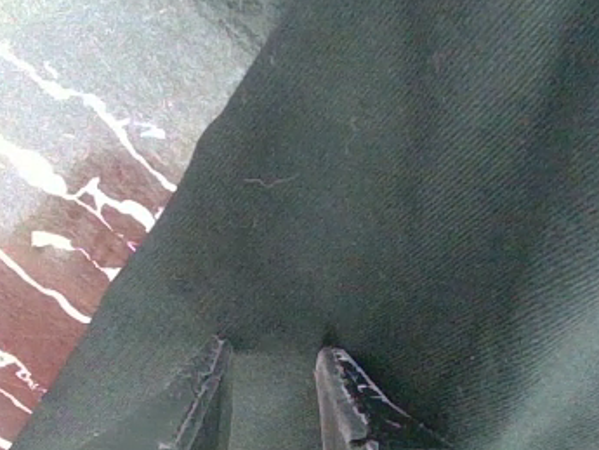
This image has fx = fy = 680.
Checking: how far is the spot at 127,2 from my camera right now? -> Approximately 4.8 inches.
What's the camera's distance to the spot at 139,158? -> 5.5 inches, roughly.
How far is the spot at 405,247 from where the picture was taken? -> It's about 5.2 inches away.
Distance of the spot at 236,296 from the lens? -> Roughly 5.9 inches.
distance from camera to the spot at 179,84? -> Close to 5.0 inches.
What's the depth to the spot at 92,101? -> About 5.4 inches.
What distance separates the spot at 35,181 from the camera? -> About 6.1 inches from the camera.
